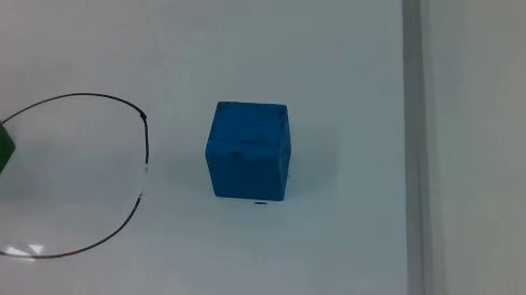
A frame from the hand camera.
Which way should I push the drawn circle to get it closer to the blue cube located at <249, 142>: left or right, from the camera's view?
Answer: Right.
In the camera image, which way should you not move to go from the blue cube located at <249, 142> toward the drawn circle, left or right?
Answer: Right.
